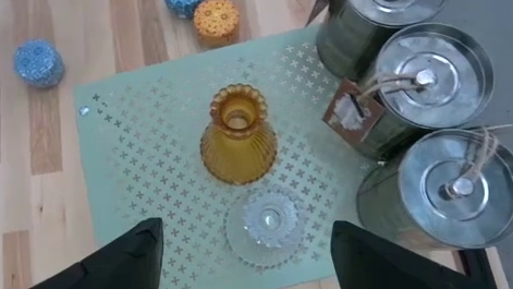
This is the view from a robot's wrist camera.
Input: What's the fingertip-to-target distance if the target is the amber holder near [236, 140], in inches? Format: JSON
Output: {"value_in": 5.6}
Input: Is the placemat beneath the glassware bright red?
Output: No, it is pale green.
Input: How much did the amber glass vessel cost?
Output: The photo cannot show that.
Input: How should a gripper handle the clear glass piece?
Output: Gently, with light, even pressure.
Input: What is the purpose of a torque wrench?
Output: A torque wrench tightens fasteners to a specified torque.
